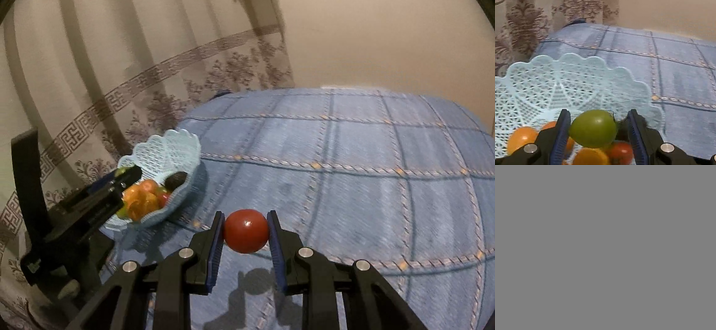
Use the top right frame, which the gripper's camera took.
| grip width for the green fruit at 594,128 | 0.03 metres |
| farthest of the pale blue lattice basket at 541,83 and the red tomato at 621,154 | the pale blue lattice basket |
